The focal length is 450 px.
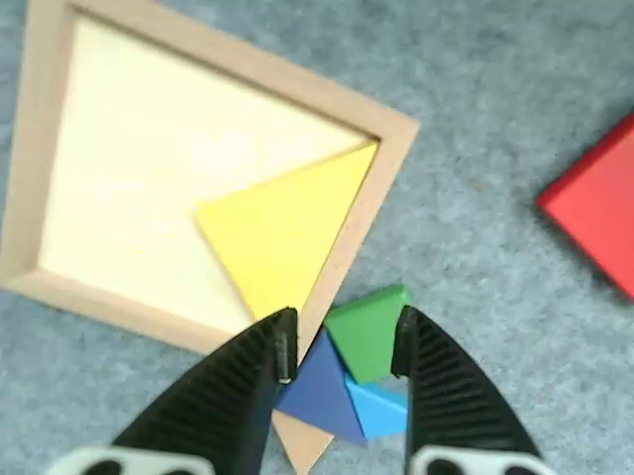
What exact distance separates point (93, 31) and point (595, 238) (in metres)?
0.180

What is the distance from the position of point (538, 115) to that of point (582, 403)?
13.2cm

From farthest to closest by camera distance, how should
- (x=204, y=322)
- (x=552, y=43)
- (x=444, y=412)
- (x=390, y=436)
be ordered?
(x=390, y=436) > (x=204, y=322) > (x=552, y=43) > (x=444, y=412)

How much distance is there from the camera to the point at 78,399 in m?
0.202

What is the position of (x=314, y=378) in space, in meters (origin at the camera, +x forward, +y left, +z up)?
(0.188, 0.006, -0.059)

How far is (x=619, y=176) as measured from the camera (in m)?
0.147

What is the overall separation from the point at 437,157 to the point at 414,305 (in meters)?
0.061

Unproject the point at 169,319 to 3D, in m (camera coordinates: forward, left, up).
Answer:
(0.179, 0.064, -0.033)

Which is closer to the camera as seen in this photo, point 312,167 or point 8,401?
point 312,167

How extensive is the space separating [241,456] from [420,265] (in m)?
0.112

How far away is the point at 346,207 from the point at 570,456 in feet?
0.546

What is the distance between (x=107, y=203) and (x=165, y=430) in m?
0.109

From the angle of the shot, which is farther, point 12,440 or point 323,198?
point 12,440

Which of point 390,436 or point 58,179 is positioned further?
point 390,436

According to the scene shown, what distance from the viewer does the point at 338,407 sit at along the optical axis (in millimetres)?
192

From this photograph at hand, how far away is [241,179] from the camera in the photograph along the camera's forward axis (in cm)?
15.9

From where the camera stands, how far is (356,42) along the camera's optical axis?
0.143 metres

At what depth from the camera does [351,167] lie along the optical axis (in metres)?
0.150

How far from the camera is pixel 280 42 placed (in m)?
0.144

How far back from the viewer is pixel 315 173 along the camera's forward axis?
0.151 m

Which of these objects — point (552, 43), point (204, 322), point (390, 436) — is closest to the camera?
point (552, 43)

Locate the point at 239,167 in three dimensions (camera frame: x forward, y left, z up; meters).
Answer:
(0.157, 0.032, 0.025)

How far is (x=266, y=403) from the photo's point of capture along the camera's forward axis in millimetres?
100
